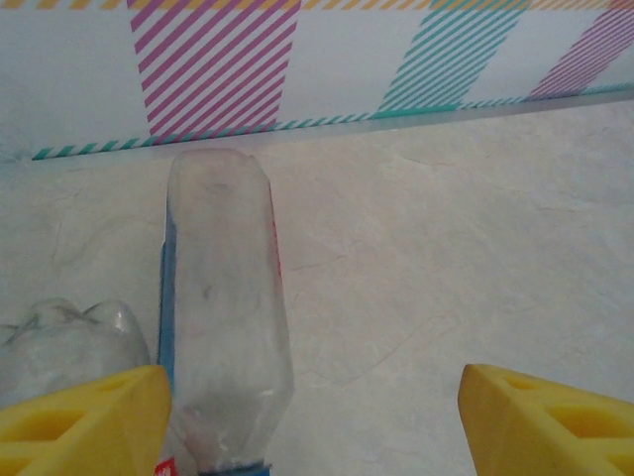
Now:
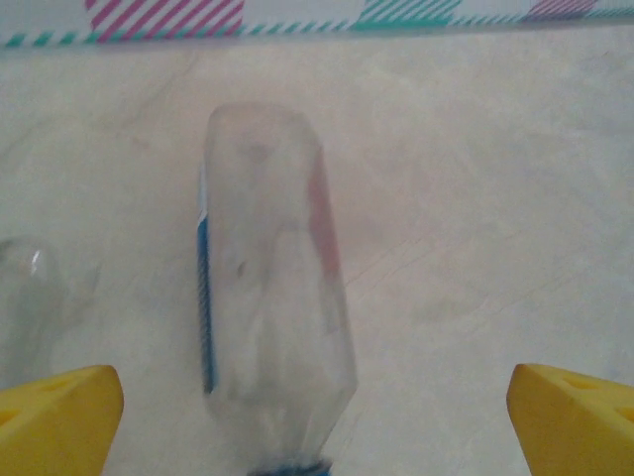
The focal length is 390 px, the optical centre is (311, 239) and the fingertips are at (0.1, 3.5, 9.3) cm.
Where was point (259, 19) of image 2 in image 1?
[291, 118]
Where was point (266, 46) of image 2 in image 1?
[299, 142]
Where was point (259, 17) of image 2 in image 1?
[291, 116]
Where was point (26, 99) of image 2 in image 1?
[96, 202]
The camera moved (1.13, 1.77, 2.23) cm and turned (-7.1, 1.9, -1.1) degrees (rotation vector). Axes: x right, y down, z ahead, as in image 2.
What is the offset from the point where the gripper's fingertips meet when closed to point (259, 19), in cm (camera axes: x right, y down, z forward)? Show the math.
In image 1: (291, 118)
Lens distortion: small
Corrected for the turn = (291, 118) rotated by (7.1, -1.9, 1.1) degrees = (280, 62)
Disparity in y = 62 - 19 = 43 px
Pixels from centre = 62 - 239 = -177 px
Depth = (focal length * move down - pixels from centre * move ahead) / disparity = (390 * 1.77 - (-177) * 2.23) / 43 = (690.3 - (-394.71)) / 43 = 1085.01 / 43 = 25.2 cm
Right of the camera ~ -3.4 cm
Down from the camera ~ -14.4 cm
From the fingertips = (right, down, depth) - fingertips = (-3.4, -14.4, 25.2) - (0.1, 3.5, 9.3) = (-3.5, -17.9, 15.9) cm
Is that point where the fingertips would close? no
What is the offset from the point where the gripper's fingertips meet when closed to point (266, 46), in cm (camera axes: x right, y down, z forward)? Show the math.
In image 1: (299, 142)
Lens distortion: small
Corrected for the turn = (299, 142) rotated by (7.1, -1.9, 1.1) degrees = (288, 88)
Disparity in y = 88 - 46 = 42 px
Pixels from centre = 88 - 239 = -151 px
Depth = (focal length * move down - pixels from centre * move ahead) / disparity = (390 * 1.77 - (-151) * 2.23) / 42 = (690.3 - (-336.73)) / 42 = 1027.03 / 42 = 24.5 cm
Right of the camera = (x - centre x) * depth / focal length = (266 - 311) * 24.5 / 390 = -2.8 cm
Down from the camera = (y - centre y) * depth / focal length = (46 - 239) * 24.5 / 390 = -12.1 cm
From the fingertips = (right, down, depth) - fingertips = (-2.8, -12.1, 24.5) - (0.1, 3.5, 9.3) = (-2.9, -15.6, 15.2) cm
Is that point where the fingertips would close? no
